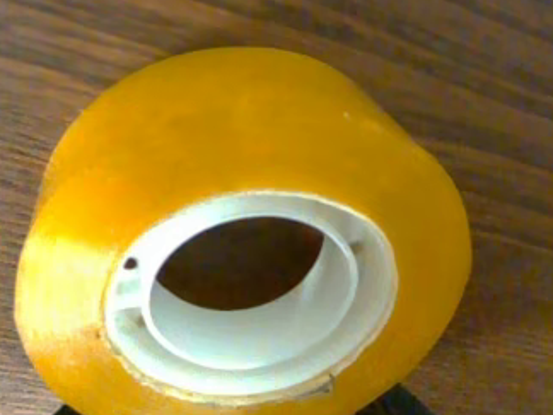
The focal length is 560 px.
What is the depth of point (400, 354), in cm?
7.5
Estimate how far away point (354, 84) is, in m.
0.074
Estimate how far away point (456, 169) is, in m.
0.086
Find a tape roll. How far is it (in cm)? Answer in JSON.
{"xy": [234, 135], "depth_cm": 5.8}
